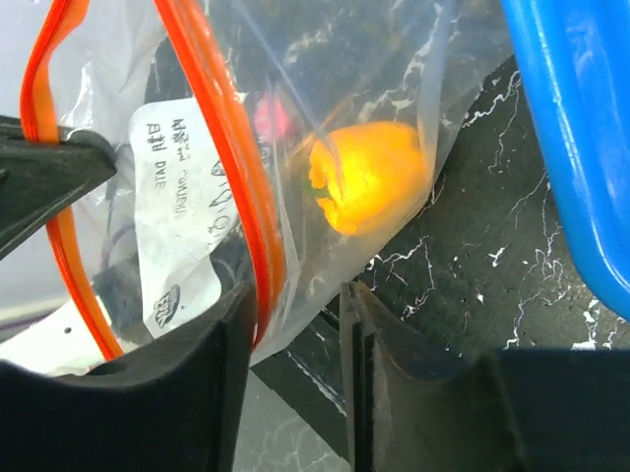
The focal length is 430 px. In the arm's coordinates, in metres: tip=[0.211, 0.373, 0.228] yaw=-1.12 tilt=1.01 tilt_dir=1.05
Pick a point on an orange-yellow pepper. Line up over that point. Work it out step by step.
Orange-yellow pepper: pixel (370, 174)
Where the gripper would land: (497, 240)
Gap right in the picture ≈ -0.062 m
Gap up in the picture ≈ 0.047 m
Picture right, in the arm's axes = (cos(yaw), sin(yaw)) = (cos(-1.12), sin(-1.12)) = (0.436, -0.900)
Picture up, in the arm's axes = (-sin(yaw), cos(yaw)) = (0.900, 0.436)
Move = gap right × picture right + gap up × picture up = -0.062 × (0.436, -0.900) + 0.047 × (0.900, 0.436) = (0.015, 0.076) m
Goal = tip + move = (0.211, 0.373) + (0.015, 0.076) = (0.226, 0.449) m
Distance to move = √(0.015² + 0.076²) = 0.077 m
Already lined up (within 0.02 m)? 0.077 ≥ 0.02, so no
